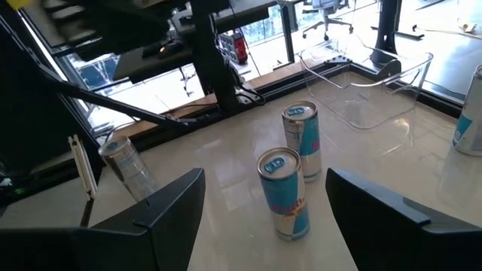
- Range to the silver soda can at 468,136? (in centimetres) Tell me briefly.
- About 37.0 cm from the camera.
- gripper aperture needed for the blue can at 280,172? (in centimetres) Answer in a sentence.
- I'd estimate 4.8 cm.
